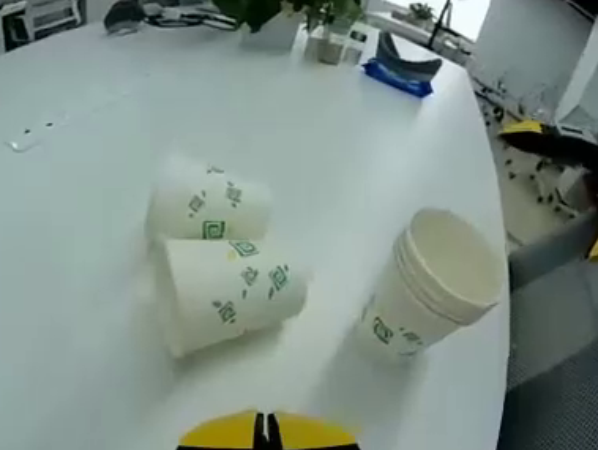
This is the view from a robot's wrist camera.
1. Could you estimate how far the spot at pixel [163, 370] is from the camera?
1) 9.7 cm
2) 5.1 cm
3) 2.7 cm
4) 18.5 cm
4
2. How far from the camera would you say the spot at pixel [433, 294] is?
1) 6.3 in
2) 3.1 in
1
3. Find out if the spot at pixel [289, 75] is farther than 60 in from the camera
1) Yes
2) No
2
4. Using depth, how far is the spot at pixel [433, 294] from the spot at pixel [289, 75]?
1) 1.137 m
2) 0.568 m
2
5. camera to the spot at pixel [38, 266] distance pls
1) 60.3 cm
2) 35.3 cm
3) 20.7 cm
3
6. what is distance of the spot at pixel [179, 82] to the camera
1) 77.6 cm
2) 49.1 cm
2
